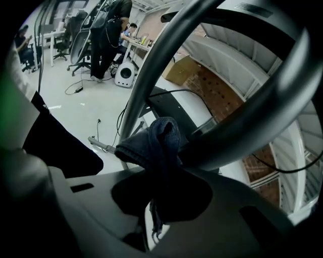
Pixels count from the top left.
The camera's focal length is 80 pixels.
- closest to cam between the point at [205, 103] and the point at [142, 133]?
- The point at [142, 133]
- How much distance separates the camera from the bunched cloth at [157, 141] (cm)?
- 8.0 cm
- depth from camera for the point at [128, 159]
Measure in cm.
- 8.4 cm
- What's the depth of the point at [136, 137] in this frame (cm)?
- 9.1 cm
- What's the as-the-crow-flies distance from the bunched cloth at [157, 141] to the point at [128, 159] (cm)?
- 4.4 cm
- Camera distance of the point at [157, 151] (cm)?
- 7.7 cm
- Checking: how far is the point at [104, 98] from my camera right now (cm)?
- 89.2 cm
